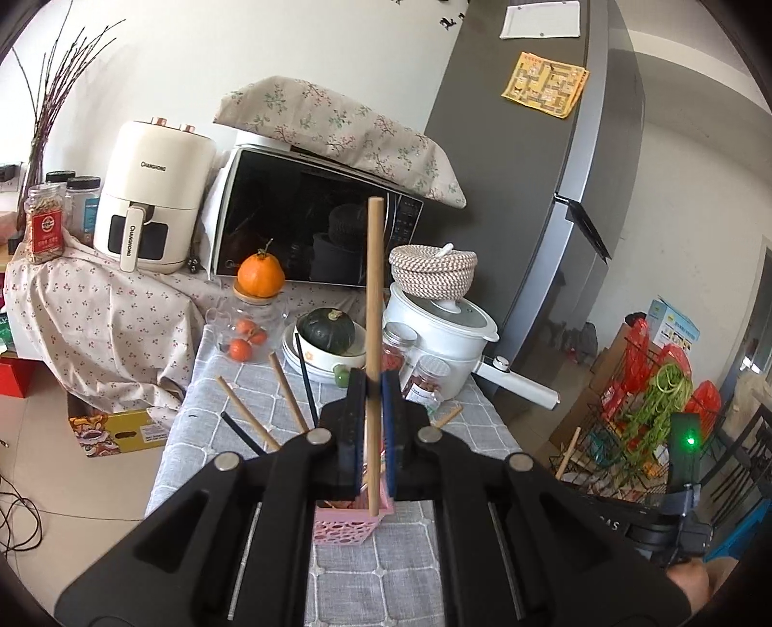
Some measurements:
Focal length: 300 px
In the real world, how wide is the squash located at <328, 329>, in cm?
Approx. 10.5 cm
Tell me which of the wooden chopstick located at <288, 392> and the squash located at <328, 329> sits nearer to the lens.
The wooden chopstick
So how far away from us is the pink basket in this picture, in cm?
Approx. 22.9 cm
